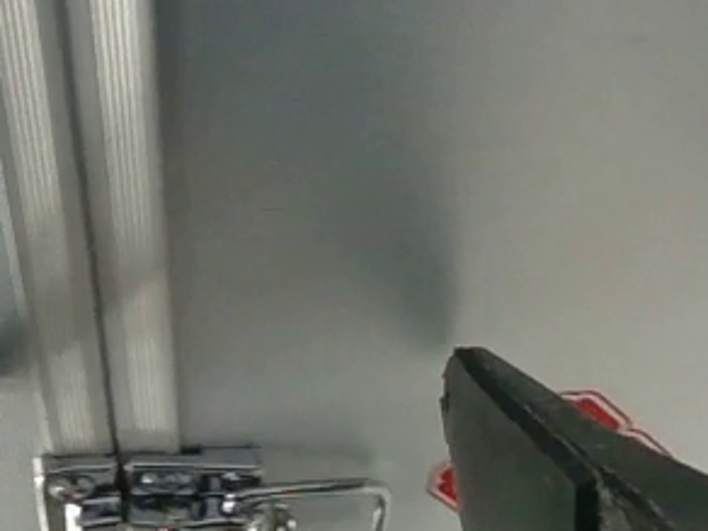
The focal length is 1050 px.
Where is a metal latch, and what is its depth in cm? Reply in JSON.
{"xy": [146, 512], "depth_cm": 17.1}
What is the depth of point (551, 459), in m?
0.103
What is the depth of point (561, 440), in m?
0.105
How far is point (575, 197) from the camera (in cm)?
14.0
